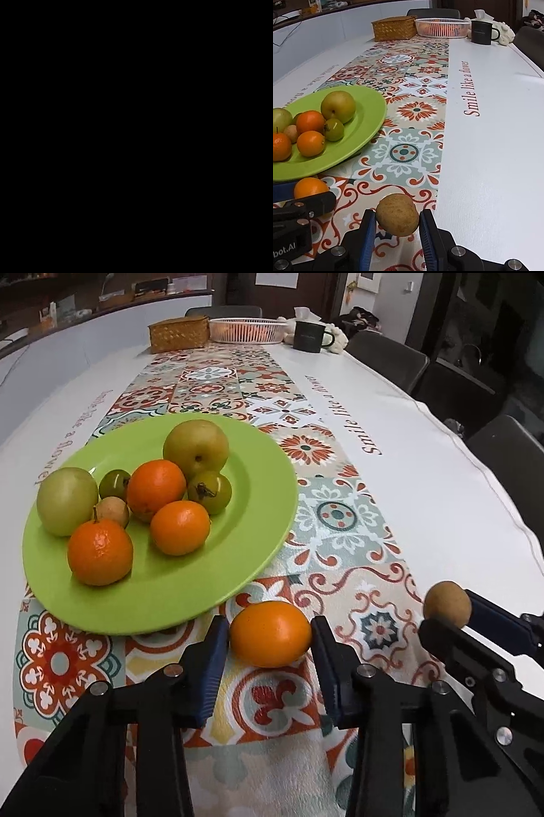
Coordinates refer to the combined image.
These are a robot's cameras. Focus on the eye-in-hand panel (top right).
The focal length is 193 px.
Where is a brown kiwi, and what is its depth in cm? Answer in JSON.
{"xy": [397, 214], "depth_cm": 10.4}
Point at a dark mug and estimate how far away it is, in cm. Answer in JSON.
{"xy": [481, 33], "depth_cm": 55.7}
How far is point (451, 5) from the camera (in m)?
1.519
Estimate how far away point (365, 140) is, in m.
0.206
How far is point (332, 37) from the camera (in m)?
1.434
